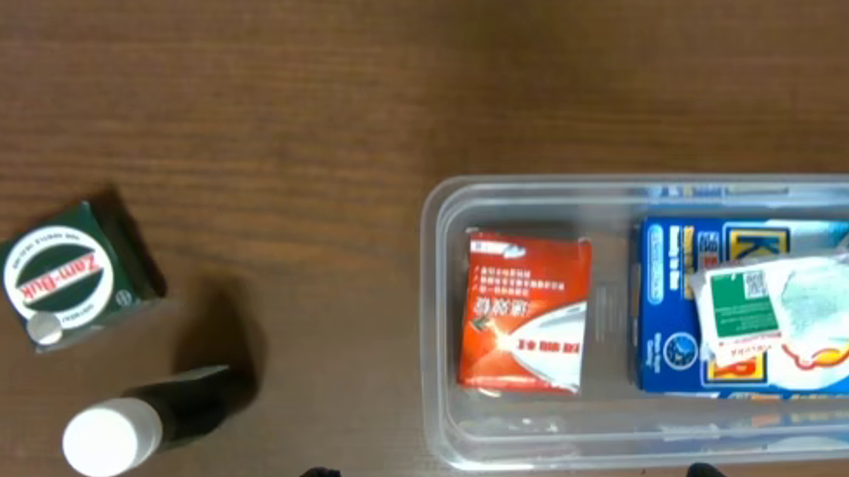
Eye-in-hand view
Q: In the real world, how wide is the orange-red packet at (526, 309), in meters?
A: 0.066 meters.
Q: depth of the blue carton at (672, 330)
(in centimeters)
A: 32.6 centimeters.
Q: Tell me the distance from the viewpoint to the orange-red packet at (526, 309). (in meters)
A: 0.311 meters.
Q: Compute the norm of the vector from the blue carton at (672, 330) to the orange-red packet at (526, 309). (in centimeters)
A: 8.7 centimeters.
